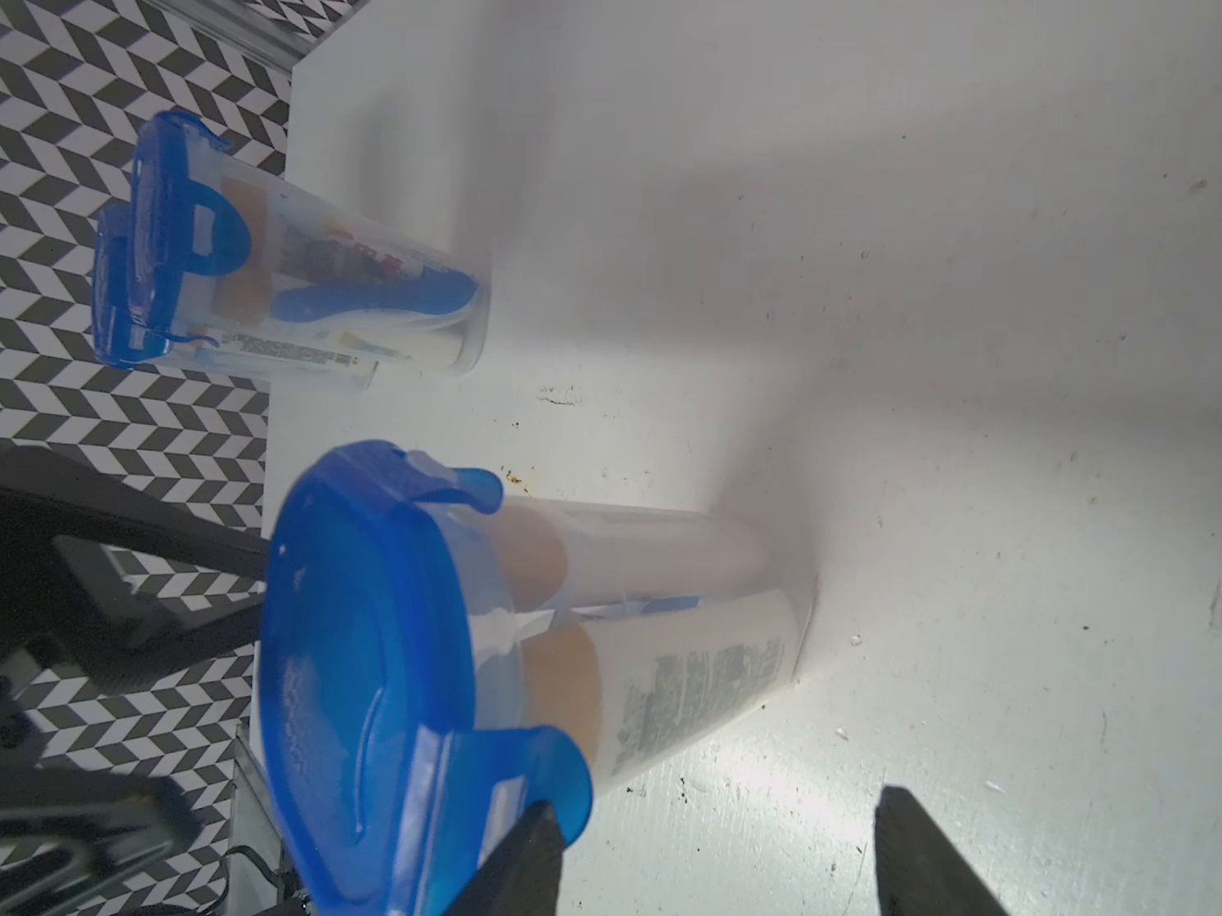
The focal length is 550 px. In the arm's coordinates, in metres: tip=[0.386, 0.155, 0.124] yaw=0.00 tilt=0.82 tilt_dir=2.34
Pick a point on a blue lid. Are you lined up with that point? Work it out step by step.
Blue lid: pixel (399, 788)
Where the gripper would land if lowered vertically: (889, 704)
Error right in the picture ≈ -0.037 m
Error up in the picture ≈ 0.007 m, after correcting for the viewing angle (in raw pixels, the point is below the landing spot)
Picture right, in the arm's axes = (cos(yaw), sin(yaw)) = (cos(0.00), sin(0.00)) = (1.000, 0.000)
Picture up, in the arm's axes = (-sin(yaw), cos(yaw)) = (0.000, 1.000)
Move = error right * picture right + error up * picture up = -0.037 * (1.000, 0.000) + 0.007 * (0.000, 1.000) = (-0.037, 0.007) m
Target = tip + move = (0.386, 0.155) + (-0.037, 0.007) = (0.349, 0.162) m
Length of the move = sqrt((-0.037)^2 + 0.007^2) = 0.038 m
Lined up (within 0.02 m)? 0.038 >= 0.02, so no
